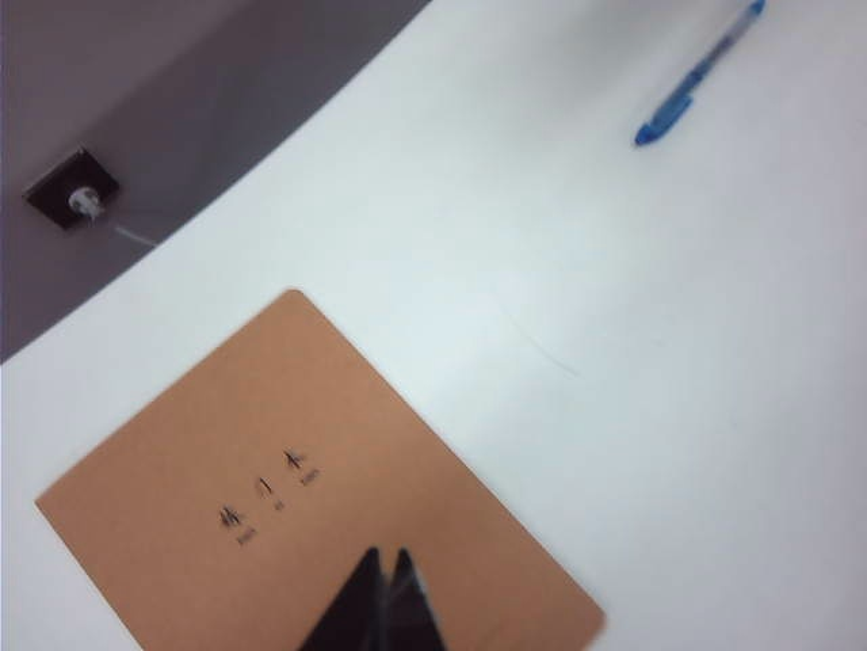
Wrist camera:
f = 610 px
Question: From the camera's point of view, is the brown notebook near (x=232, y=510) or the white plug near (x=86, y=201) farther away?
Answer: The more distant is the white plug.

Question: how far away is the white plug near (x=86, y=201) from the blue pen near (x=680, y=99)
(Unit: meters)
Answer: That's roughly 0.680 meters.

